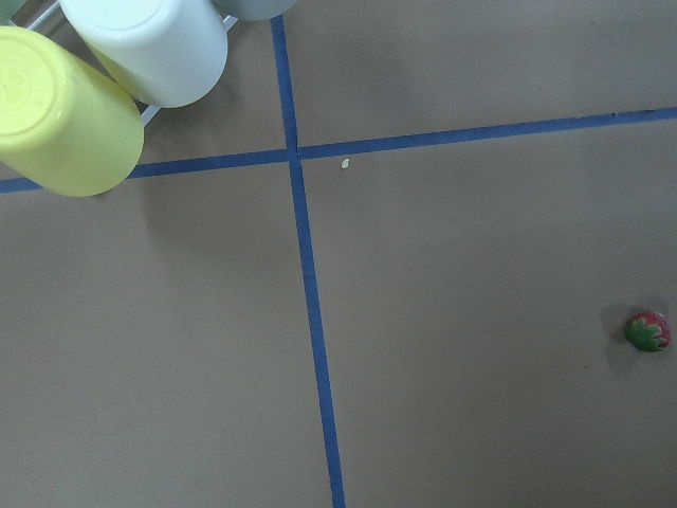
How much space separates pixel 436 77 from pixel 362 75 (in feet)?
0.195

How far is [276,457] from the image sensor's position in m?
0.376

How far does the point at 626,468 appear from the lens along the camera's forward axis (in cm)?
40.0

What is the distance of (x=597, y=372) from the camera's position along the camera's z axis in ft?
1.309

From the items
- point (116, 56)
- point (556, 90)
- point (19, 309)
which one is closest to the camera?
point (116, 56)

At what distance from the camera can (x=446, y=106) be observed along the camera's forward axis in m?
0.392

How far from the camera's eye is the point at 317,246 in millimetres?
381

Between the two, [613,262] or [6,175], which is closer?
[6,175]

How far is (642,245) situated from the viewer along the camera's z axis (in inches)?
15.92

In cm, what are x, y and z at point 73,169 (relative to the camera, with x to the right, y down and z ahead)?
(-13.6, -4.5, 25.2)

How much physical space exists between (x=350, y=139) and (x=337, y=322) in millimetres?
143

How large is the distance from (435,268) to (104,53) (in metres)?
0.266

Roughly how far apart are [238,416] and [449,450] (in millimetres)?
166

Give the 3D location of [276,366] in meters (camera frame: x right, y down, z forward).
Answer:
(-0.048, 0.084, 0.377)

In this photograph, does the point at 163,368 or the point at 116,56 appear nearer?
the point at 116,56

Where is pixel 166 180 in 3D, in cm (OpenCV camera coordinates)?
(-13.0, -5.8, 37.2)

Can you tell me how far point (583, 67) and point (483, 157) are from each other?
0.114 m

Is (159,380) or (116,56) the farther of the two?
(159,380)

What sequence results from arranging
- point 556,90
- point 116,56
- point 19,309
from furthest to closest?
point 556,90 → point 19,309 → point 116,56

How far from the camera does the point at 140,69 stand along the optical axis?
0.820ft

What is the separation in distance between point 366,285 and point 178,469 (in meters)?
0.198

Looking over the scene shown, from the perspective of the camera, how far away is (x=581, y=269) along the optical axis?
1.310ft

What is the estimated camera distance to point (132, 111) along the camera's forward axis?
0.928 feet
